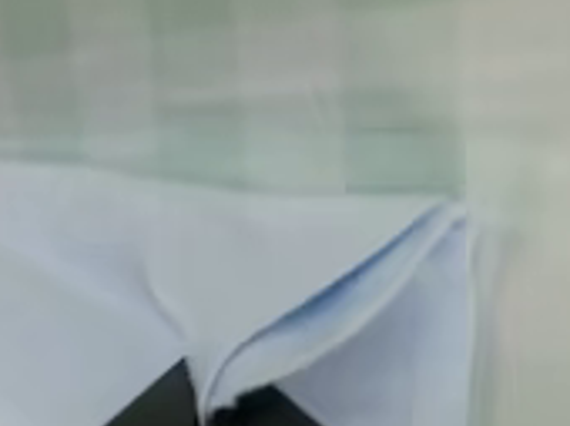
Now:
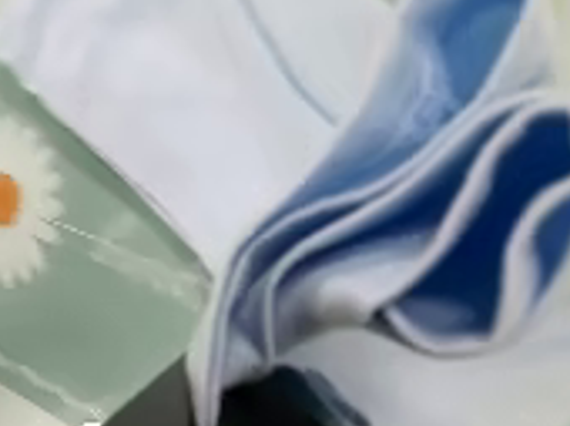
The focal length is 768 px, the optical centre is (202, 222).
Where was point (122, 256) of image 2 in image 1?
out of view
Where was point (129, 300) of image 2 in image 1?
out of view
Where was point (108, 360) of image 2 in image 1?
out of view
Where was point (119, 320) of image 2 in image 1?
out of view
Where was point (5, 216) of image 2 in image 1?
out of view
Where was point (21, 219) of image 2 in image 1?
out of view
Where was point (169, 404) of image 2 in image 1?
on the gripper
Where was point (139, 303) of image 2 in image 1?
out of view
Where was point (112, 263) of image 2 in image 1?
out of view
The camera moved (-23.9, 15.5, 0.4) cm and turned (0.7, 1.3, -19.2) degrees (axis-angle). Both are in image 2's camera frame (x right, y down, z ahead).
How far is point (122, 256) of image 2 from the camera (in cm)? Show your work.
In image 1: out of view, so can't triangulate
Estimated depth ≈ 51.8 cm
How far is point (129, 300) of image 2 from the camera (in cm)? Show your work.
In image 1: out of view, so can't triangulate
Estimated depth ≈ 51.5 cm
